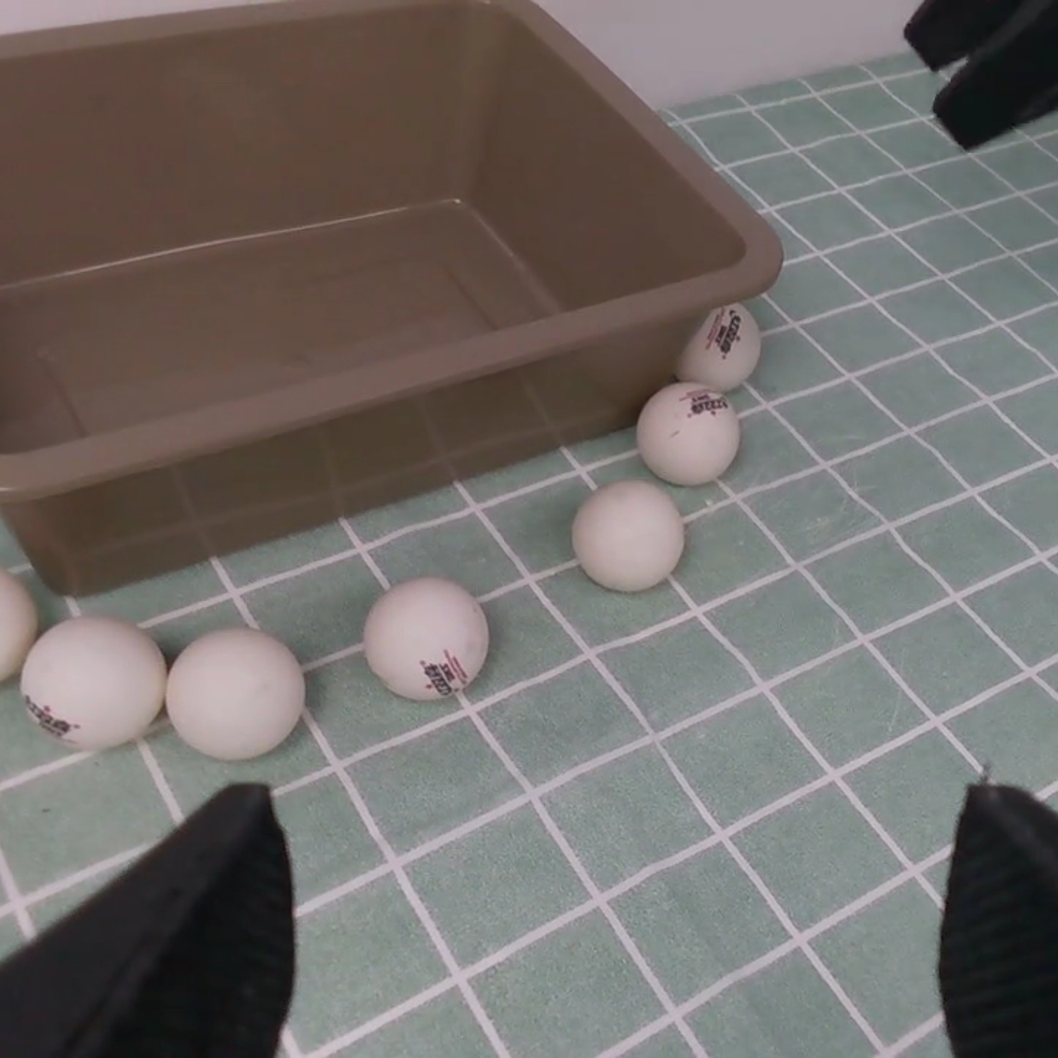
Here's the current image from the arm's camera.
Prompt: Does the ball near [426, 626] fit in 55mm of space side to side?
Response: Yes

